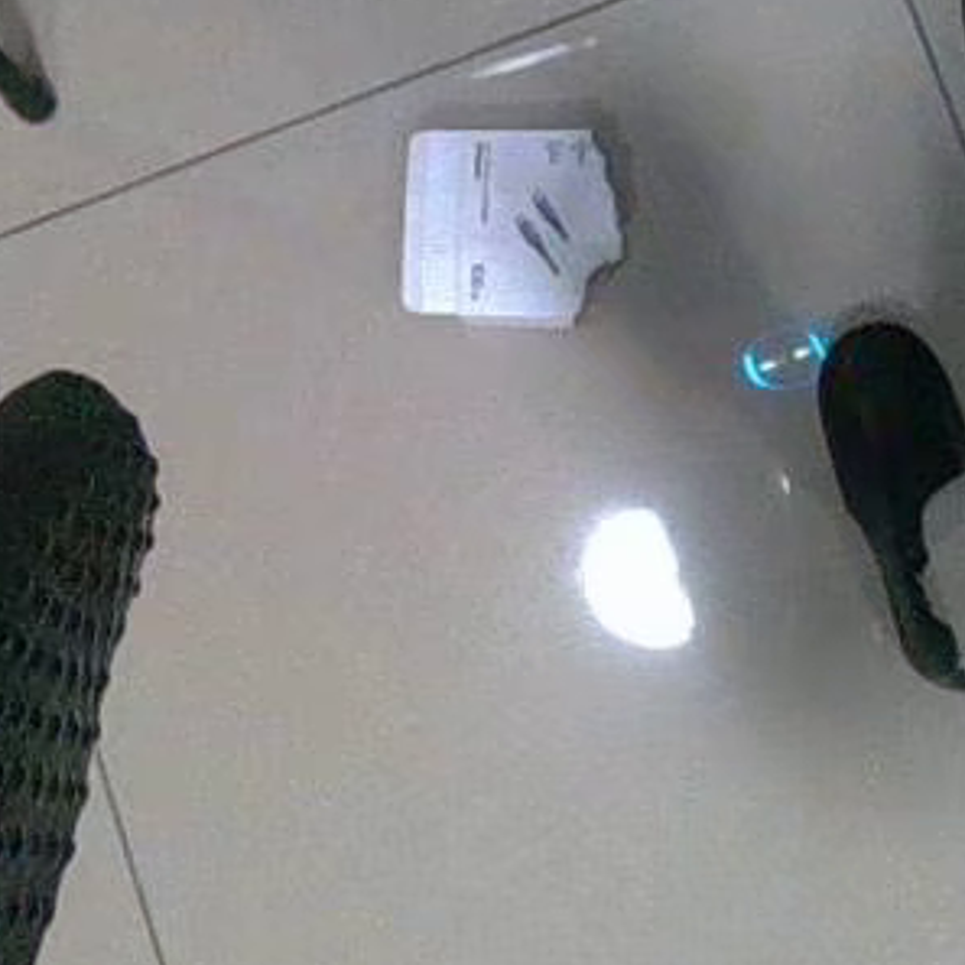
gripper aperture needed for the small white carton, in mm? 114 mm.
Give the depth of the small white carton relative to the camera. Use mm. 685 mm.
